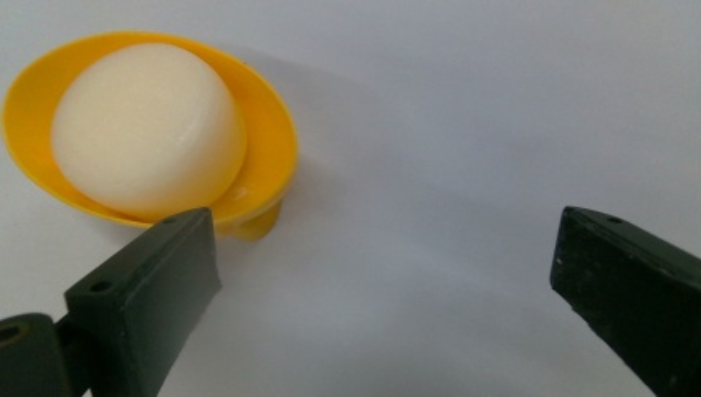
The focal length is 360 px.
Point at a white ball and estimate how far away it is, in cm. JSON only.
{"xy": [149, 136], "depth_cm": 12.3}
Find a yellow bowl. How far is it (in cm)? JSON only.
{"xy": [247, 209], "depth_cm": 13.4}
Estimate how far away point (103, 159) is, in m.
0.123
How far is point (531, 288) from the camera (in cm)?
15.5
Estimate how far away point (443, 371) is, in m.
0.150
